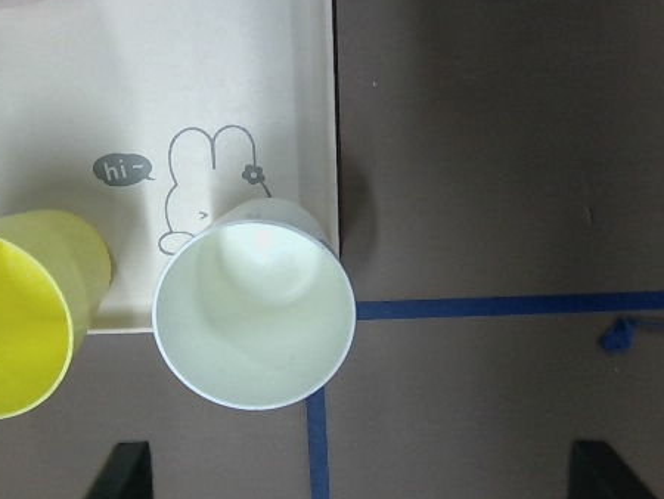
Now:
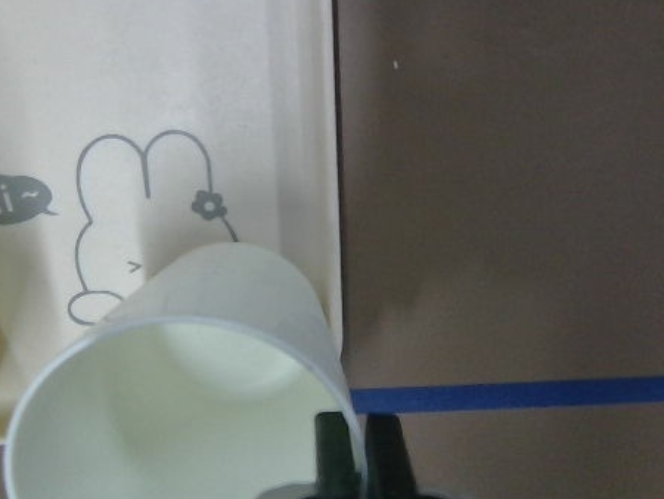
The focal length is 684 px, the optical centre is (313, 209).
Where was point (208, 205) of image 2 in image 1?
[253, 174]
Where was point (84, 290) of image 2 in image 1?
[170, 231]
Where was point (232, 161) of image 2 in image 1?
[269, 145]
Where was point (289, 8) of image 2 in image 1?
[307, 48]
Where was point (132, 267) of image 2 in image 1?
[201, 216]
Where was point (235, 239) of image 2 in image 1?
[270, 196]
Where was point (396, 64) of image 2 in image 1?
[374, 83]
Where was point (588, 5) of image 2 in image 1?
[496, 47]
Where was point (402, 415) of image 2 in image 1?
[380, 321]
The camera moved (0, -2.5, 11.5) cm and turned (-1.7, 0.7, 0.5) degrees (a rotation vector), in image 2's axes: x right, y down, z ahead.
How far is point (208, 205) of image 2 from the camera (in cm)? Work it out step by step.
Same point in image 1: (253, 174)
Lens distortion: small
Without the rotation = (253, 174) rotated by (1.7, -0.7, -0.5) degrees = (244, 154)
Shift in y = 154 − 205 = -51 px
Pixels from centre = 154 − 209 = -55 px
Depth = (focal length × move down − pixels from centre × move ahead) / shift = (684 × (-2.5) − (-55) × 11.5) / (-51) = (-1710 − (-632.5)) / (-51) = -1077.5 / (-51) = 21.1 cm
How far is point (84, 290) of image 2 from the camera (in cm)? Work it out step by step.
Same point in image 1: (170, 231)
Lens distortion: small
Without the rotation = (170, 231) rotated by (1.7, -0.7, -0.5) degrees = (161, 212)
Shift in y = 212 − 290 = -78 px
Pixels from centre = 212 − 209 = 3 px
Depth = (focal length × move down − pixels from centre × move ahead) / shift = (684 × (-2.5) − 3 × 11.5) / (-78) = (-1710 − 34.5) / (-78) = -1744.5 / (-78) = 22.4 cm
